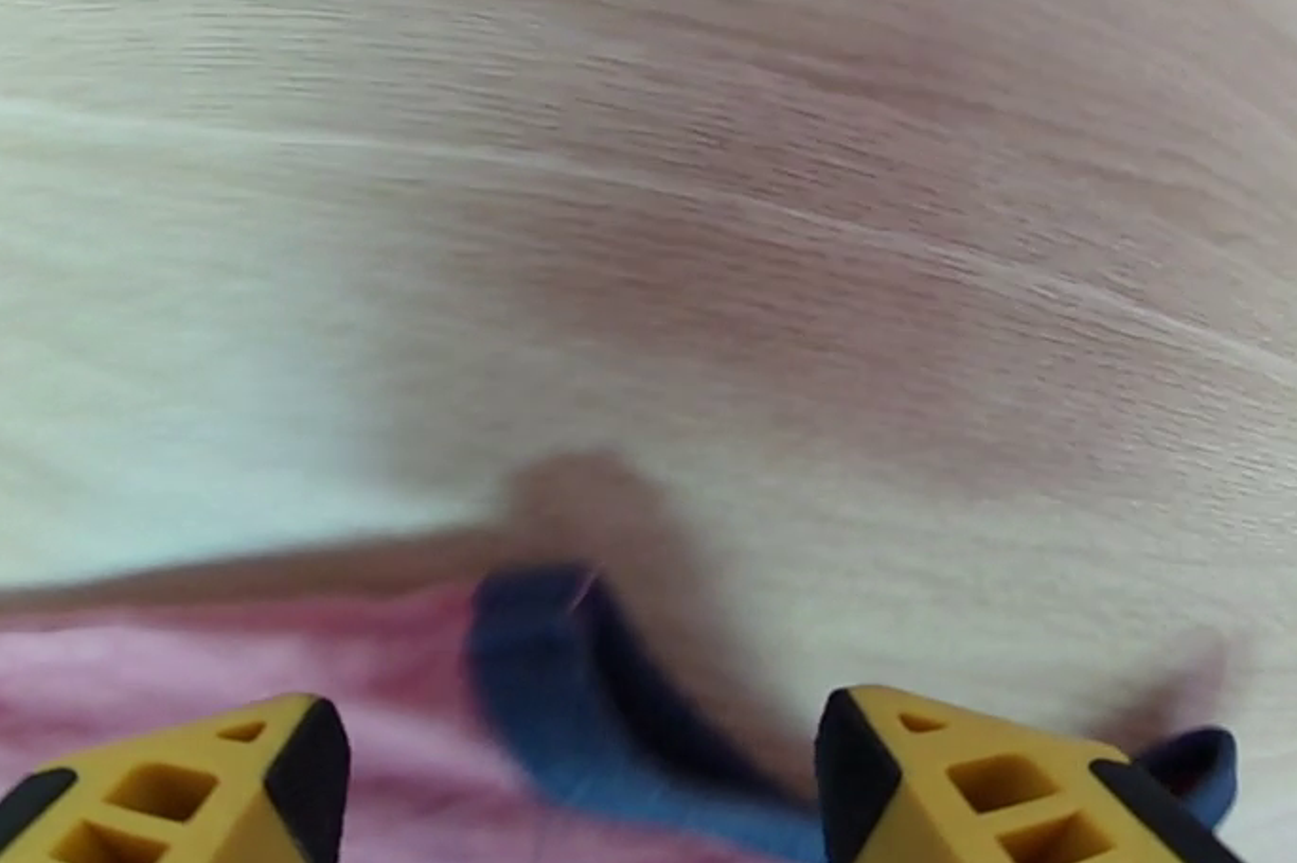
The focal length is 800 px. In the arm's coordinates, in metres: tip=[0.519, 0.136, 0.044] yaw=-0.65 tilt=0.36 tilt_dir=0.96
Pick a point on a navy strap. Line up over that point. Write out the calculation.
Navy strap: pixel (565, 695)
Where the gripper would land: (586, 630)
Error right in the image ≈ -0.003 m
Error up in the image ≈ -0.012 m
Image right, in the arm's axes = (cos(yaw), sin(yaw)) = (cos(-0.65), sin(-0.65)) = (0.796, -0.605)
Image up, in the arm's axes = (-sin(yaw), cos(yaw)) = (0.605, 0.796)
Move = error right × image right + error up × image up = -0.003 × (0.796, -0.605) + (-0.012) × (0.605, 0.796) = (-0.010, -0.008) m
Target = tip + move = (0.519, 0.136) + (-0.010, -0.008) = (0.509, 0.128) m
Distance to move = √((-0.010)² + (-0.008)²) = 0.013 m
Lined up before the move (within 0.02 m)? 0.013 < 0.02, so yes
